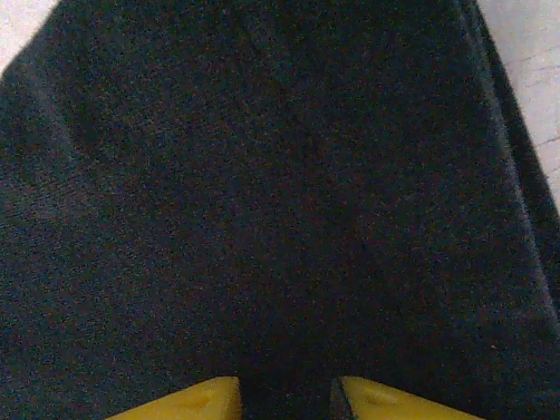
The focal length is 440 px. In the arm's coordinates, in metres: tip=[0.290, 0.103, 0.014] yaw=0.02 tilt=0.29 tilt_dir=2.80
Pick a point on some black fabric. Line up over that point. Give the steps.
Black fabric: pixel (252, 172)
Spot straight below the gripper: (289, 395)
Error right in the image: about -0.007 m
Error up in the image: about 0.048 m
Image right, in the arm's axes = (cos(yaw), sin(yaw)) = (cos(0.02), sin(0.02)) = (1.000, 0.020)
Image up, in the arm's axes = (-sin(yaw), cos(yaw)) = (-0.020, 1.000)
Move = error right * image right + error up * image up = -0.007 * (1.000, 0.020) + 0.048 * (-0.020, 1.000) = (-0.008, 0.048) m
Target = tip + move = (0.290, 0.103) + (-0.008, 0.048) = (0.282, 0.151) m
Distance to move = sqrt((-0.008)^2 + 0.048^2) = 0.049 m
Lined up already (within 0.02 m)? 0.049 >= 0.02, so no
